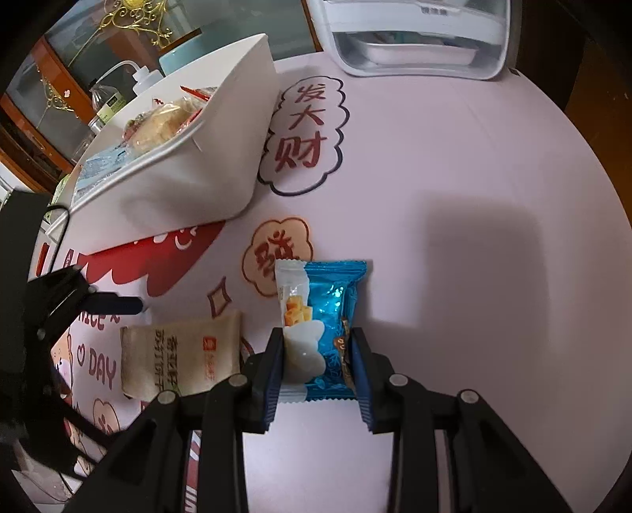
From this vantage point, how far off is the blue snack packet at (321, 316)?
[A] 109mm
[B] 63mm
[A]
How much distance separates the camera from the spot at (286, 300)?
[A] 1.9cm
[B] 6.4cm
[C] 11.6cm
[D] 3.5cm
[C]
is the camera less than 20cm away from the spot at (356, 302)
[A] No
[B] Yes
[B]
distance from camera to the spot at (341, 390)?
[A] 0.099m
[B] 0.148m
[A]
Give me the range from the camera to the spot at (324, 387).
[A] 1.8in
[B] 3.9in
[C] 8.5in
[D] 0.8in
[B]
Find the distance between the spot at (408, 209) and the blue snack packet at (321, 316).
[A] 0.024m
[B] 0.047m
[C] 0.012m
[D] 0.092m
[D]
